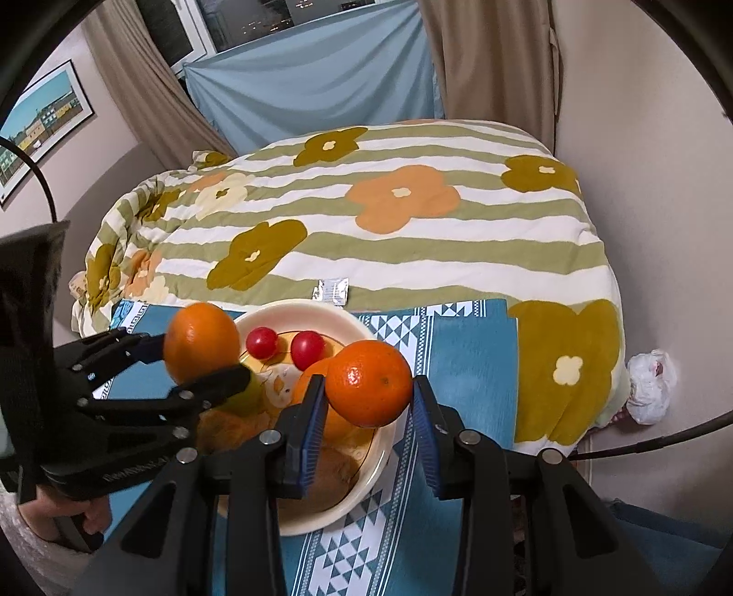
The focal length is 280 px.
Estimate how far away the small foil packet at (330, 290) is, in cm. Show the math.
Actual size ≈ 7.1 cm
Edge pixels: (313, 289), (348, 293)
Size in pixels = √((348 - 313)² + (293 - 289)²) = 35 px
Depth = focal length · actual size / size in pixels = 280 · 7.1 / 35 = 56.8 cm
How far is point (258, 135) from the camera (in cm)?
128.2
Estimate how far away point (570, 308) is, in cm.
38.5
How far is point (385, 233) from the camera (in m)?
0.608
